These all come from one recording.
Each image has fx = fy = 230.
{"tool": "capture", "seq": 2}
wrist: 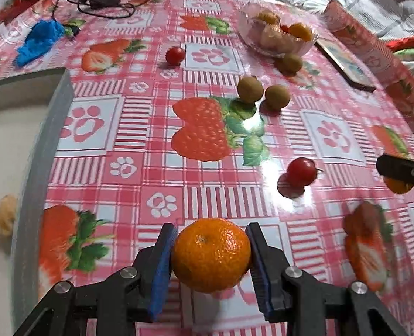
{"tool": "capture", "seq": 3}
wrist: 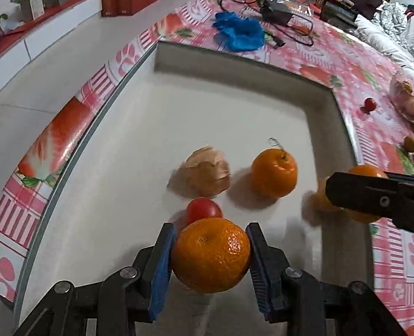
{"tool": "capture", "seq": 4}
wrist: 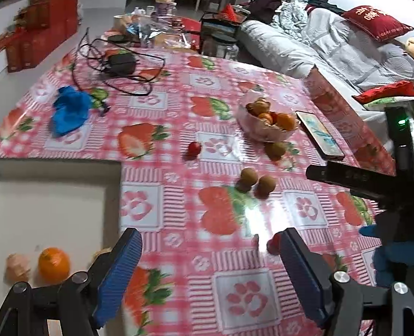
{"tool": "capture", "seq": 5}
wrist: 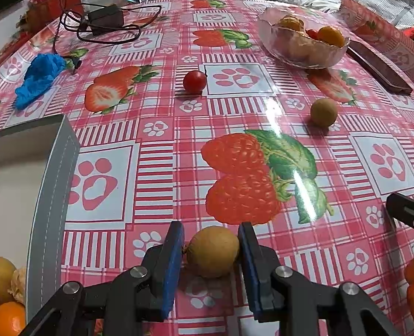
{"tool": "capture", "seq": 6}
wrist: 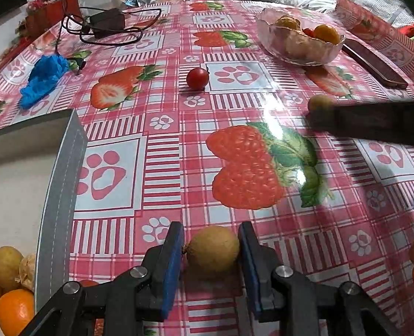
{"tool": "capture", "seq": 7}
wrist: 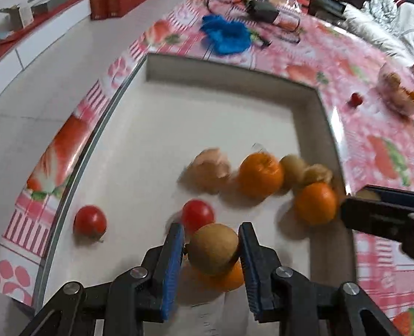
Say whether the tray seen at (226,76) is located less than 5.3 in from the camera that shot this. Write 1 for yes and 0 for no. 0
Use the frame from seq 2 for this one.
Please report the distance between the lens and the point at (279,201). The point at (279,201) sits 6.4 in from the camera.
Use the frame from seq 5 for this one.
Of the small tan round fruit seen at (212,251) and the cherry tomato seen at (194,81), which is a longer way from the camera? Given the small tan round fruit seen at (212,251) and the cherry tomato seen at (194,81), the farther one from the lens is the cherry tomato.
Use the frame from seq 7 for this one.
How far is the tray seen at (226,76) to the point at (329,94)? The distance from the tray seen at (226,76) to the point at (329,94) is 6.8 in.
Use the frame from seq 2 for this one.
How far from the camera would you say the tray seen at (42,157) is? The picture puts the tray seen at (42,157) at a depth of 5.0 in.
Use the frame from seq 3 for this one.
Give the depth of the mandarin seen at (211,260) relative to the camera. The mandarin seen at (211,260) lies at roughly 3.5 in from the camera.
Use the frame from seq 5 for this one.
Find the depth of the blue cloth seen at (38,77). The blue cloth seen at (38,77) is at a depth of 9.2 in.
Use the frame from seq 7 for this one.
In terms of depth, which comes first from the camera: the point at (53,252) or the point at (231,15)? Of the point at (53,252) and the point at (231,15), the shallower in depth is the point at (53,252).
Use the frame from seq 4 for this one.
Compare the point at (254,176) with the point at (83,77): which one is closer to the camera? Between the point at (83,77) and the point at (254,176), the nearer to the camera turns out to be the point at (254,176).
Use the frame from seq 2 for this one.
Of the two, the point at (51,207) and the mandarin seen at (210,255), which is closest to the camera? Between the mandarin seen at (210,255) and the point at (51,207), the nearer to the camera turns out to be the mandarin seen at (210,255).
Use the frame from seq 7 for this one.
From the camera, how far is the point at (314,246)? Along the camera's viewing axis, the point at (314,246) is 6.5 in out.
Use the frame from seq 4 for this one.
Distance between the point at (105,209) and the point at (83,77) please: The point at (105,209) and the point at (83,77) are 14.4 in apart.
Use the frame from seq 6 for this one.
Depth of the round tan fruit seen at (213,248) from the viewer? The depth of the round tan fruit seen at (213,248) is 3.9 in.
